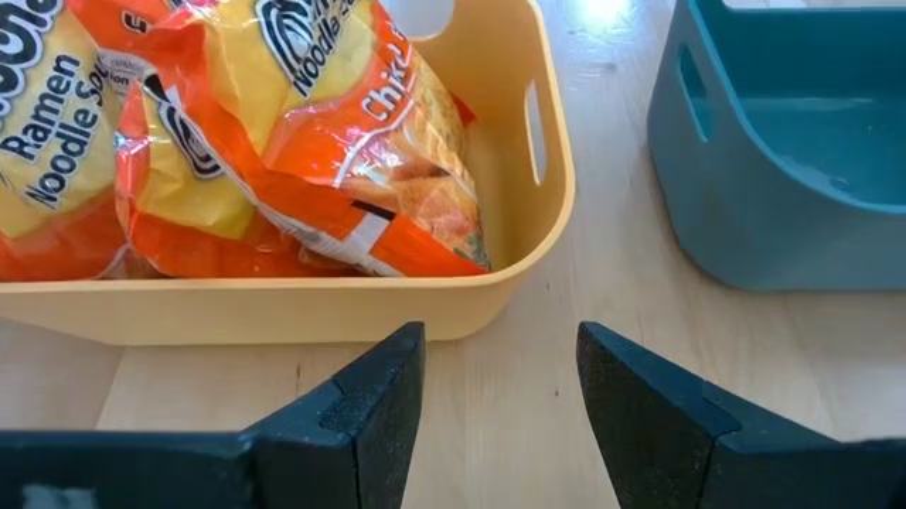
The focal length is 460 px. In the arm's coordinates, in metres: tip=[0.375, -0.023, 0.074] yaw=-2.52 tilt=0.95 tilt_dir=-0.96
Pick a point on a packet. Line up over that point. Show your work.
Packet: pixel (61, 232)
Spot straight below the gripper: (482, 424)
Gap right in the picture ≈ -0.129 m
Gap up in the picture ≈ 0.037 m
Picture right, in the arm's axes = (cos(yaw), sin(yaw)) = (cos(-2.52), sin(-2.52)) = (-0.813, -0.582)
Picture up, in the arm's axes = (-sin(yaw), cos(yaw)) = (0.582, -0.813)
Move = gap right × picture right + gap up × picture up = -0.129 × (-0.813, -0.582) + 0.037 × (0.582, -0.813) = (0.126, 0.045) m
Target = tip + move = (0.375, -0.023) + (0.126, 0.045) = (0.501, 0.022) m
Distance to move = √(0.126² + 0.045²) = 0.134 m
Lined up before the move (within 0.02 m)? 0.134 ≥ 0.02, so no
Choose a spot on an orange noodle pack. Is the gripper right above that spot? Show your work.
Orange noodle pack: pixel (316, 101)
Spot straight below the gripper: (482, 424)
Gap right in the picture ≈ -0.048 m
Gap up in the picture ≈ 0.058 m
Picture right, in the arm's axes = (cos(yaw), sin(yaw)) = (cos(-2.52), sin(-2.52)) = (-0.813, -0.582)
Picture up, in the arm's axes = (-sin(yaw), cos(yaw)) = (0.582, -0.813)
Move = gap right × picture right + gap up × picture up = -0.048 × (-0.813, -0.582) + 0.058 × (0.582, -0.813) = (0.073, -0.019) m
Target = tip + move = (0.375, -0.023) + (0.073, -0.019) = (0.448, -0.042) m
Distance to move = √(0.073² + (-0.019)²) = 0.075 m
Lined up (within 0.02 m)? 0.075 ≥ 0.02, so no
